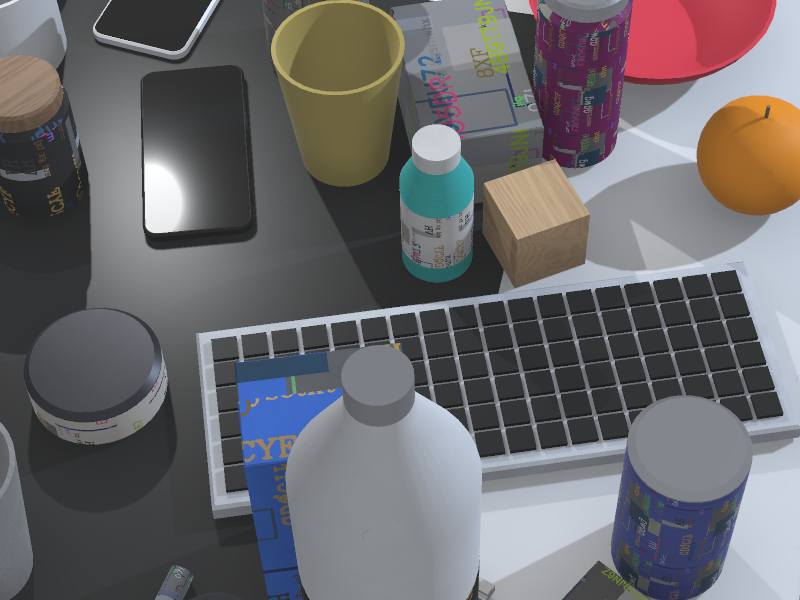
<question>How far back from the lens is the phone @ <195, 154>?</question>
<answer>117.4cm</answer>
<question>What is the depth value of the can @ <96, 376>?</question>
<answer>103.2cm</answer>
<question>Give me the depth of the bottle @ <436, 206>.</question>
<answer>105.1cm</answer>
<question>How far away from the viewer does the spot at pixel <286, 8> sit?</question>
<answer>115.5cm</answer>
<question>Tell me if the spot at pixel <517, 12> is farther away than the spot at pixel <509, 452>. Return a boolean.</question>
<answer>true</answer>
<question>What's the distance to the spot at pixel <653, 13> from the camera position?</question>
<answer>125.2cm</answer>
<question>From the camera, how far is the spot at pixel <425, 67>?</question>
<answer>113.6cm</answer>
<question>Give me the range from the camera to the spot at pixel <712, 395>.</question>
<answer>103.5cm</answer>
